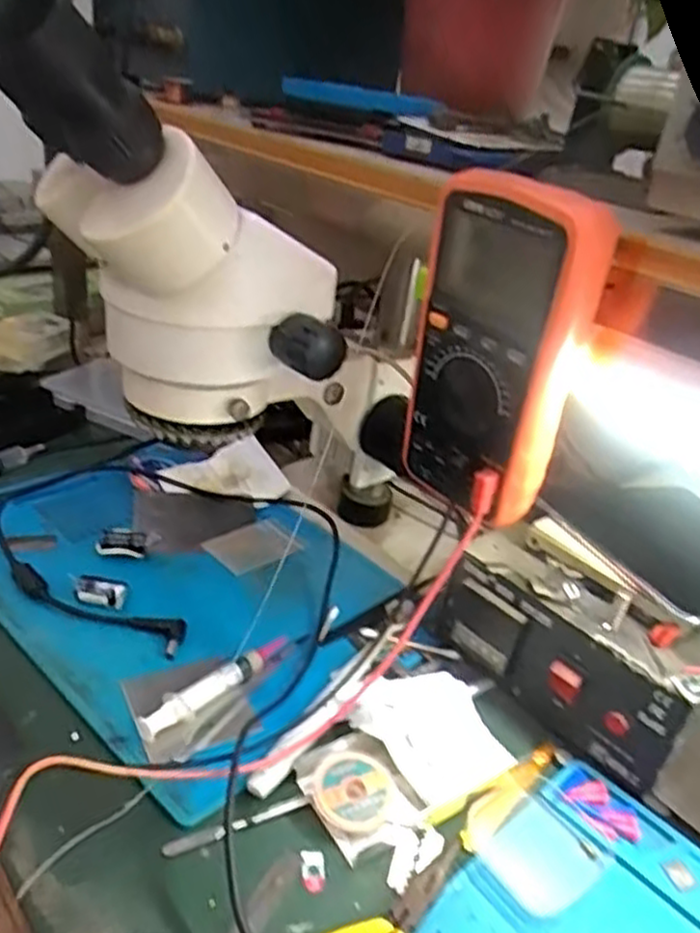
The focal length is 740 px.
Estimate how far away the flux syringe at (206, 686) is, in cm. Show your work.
Opposite edges: (139, 731), (288, 643)
Actual size: about 10.7 cm
Size in the image = sqrt((288 - 139)^2 + (731 - 643)^2) = 173 px
Depth = focal length * actual size / size in the image = 740 * 10.7 / 173 = 45.8 cm
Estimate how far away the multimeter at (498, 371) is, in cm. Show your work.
Opposite edges: (541, 182), (450, 501)
Actual size: about 17.8 cm
Size in the image = sqrt((541 - 450)^2 + (501 - 182)^2) = 332 px
Depth = focal length * actual size / size in the image = 740 * 17.8 / 332 = 39.7 cm
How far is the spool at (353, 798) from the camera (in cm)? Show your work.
Opposite edges: (309, 793), (395, 793)
Actual size: about 4.7 cm
Size in the image = 395 - 309 = 86 px
Depth = focal length * actual size / size in the image = 740 * 4.7 / 86 = 40.4 cm
